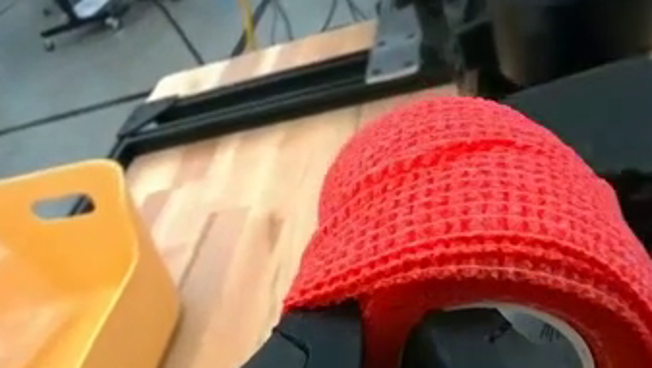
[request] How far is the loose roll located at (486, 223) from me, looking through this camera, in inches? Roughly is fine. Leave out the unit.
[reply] 3
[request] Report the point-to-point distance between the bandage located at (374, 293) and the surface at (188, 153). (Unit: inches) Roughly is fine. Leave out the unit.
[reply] 24
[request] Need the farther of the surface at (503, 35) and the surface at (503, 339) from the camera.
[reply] surface at (503, 35)
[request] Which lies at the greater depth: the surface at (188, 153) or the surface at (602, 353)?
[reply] surface at (188, 153)
